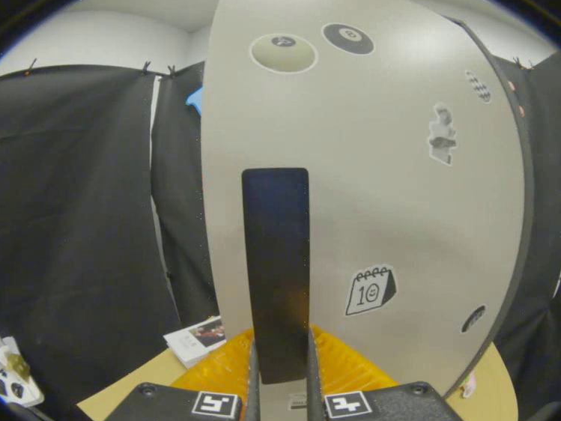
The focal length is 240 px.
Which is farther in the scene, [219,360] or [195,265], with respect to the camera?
[195,265]

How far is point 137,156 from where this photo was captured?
37.47 inches

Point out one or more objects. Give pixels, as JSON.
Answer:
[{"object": "pale cabinet door", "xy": [363, 186]}]

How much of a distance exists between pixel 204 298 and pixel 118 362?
2.084 feet

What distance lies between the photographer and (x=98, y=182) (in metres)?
0.814

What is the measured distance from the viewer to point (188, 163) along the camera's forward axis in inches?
39.37

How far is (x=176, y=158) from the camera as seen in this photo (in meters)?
1.013

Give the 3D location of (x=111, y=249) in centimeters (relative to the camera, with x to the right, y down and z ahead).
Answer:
(-72.1, 16.7, 83.2)

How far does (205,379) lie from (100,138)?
3.835 feet

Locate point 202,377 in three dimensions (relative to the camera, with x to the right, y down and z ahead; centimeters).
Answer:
(-3.5, 8.3, 7.6)

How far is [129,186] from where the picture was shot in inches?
36.26

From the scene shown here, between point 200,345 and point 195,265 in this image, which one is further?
point 195,265

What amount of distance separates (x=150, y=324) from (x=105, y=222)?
0.581 meters

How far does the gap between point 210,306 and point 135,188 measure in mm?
695

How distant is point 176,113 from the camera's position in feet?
3.385

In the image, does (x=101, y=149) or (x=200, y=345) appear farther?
(x=101, y=149)

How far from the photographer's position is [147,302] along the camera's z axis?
35.75 inches

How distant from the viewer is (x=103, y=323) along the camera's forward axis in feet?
2.391
